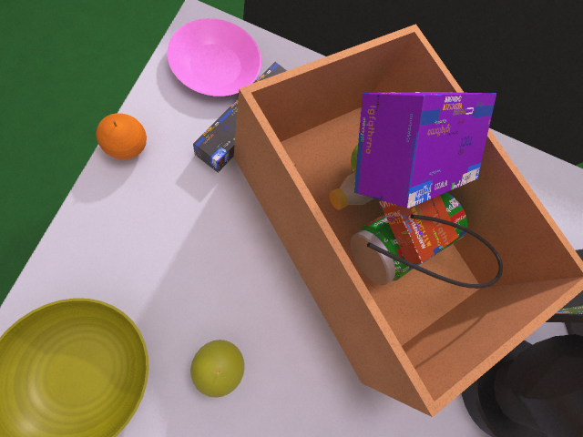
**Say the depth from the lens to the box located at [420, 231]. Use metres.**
about 0.419m

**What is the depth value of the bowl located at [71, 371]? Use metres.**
about 0.412m

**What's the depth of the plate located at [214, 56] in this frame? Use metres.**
about 0.569m

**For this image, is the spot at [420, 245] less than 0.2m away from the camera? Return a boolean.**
false

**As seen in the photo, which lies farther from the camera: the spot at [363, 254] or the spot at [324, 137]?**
the spot at [324, 137]

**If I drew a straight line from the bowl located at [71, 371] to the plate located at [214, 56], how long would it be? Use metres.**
about 0.499m

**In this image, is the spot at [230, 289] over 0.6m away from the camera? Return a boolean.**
false

